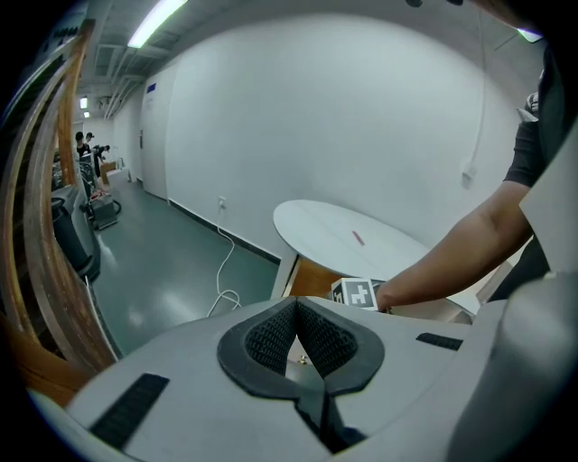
Prompt: Find the depth of the surface at (266, 267). I need it in centimetres. Roughly is fine. Answer in JSON.
Response: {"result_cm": 129}

Prompt: Is the surface at (204, 163) less than 80 centimeters away from where the picture was taken? Answer in JSON.
Response: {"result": false}

Prompt: Given the surface at (366, 173) and the surface at (203, 265), return the one closer to the camera. Answer in JSON.
Response: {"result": "surface at (366, 173)"}

Prompt: How far away does the surface at (263, 222) sit from the point where this was shot, in centimetres? Roughly is fine. Answer in JSON.
Response: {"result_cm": 120}

Prompt: Between the surface at (265, 190) and the surface at (366, 173), how far is it, in centimetres? Roughly is fine. Answer in JSON.
Response: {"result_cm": 74}

Prompt: What is the distance between the camera and the surface at (259, 189), in centimetres? Roughly is fine. Answer in JSON.
Response: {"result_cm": 107}

Prompt: From this vantage point, how far off is the surface at (265, 190), in centimetres? Roughly is fine. Answer in JSON.
Response: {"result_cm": 106}

